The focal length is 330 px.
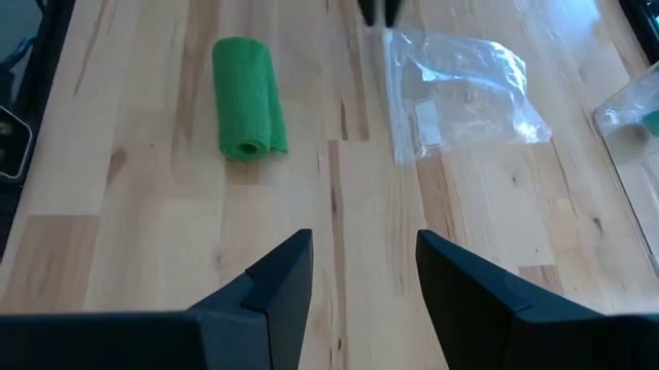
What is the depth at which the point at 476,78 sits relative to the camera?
387mm

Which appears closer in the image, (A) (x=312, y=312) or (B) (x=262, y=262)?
(B) (x=262, y=262)

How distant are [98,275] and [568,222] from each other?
16.49 inches

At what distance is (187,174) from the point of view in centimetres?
27.0

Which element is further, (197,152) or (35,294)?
(197,152)

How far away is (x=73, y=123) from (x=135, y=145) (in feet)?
0.167

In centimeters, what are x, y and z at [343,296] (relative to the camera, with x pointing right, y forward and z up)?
(0.6, 26.1, -8.7)

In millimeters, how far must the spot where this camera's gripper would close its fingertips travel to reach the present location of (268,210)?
177

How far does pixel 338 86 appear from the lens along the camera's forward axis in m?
0.337

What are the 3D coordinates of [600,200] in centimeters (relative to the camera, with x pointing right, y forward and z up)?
(28.9, 35.9, -1.6)

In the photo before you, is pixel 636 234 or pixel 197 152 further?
pixel 636 234

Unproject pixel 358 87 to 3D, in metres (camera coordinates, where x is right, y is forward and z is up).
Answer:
(0.024, 0.342, 0.101)

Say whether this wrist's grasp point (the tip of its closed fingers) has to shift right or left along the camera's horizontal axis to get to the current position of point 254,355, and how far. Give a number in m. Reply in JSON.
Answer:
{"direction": "left", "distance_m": 0.024}

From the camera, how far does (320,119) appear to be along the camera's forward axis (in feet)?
1.043

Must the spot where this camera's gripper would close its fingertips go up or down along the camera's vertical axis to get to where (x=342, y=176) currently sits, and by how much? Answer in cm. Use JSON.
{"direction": "up", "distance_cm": 2.7}

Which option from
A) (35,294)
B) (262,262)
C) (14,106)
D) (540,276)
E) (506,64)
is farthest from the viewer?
(506,64)

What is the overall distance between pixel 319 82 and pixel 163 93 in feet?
0.474

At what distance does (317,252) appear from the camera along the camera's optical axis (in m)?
0.270

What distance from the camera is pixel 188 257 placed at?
0.810 feet

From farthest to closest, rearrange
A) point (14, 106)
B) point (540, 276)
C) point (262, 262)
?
1. point (540, 276)
2. point (14, 106)
3. point (262, 262)

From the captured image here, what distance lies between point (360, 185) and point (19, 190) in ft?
0.847

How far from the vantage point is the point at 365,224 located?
0.288 m

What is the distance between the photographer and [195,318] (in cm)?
3.6

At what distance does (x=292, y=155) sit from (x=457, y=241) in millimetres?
168

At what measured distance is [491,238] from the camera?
31.1 cm

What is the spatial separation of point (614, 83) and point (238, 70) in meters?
0.486

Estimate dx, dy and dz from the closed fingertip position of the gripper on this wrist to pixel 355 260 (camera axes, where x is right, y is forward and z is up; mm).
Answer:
(6, 165, -43)
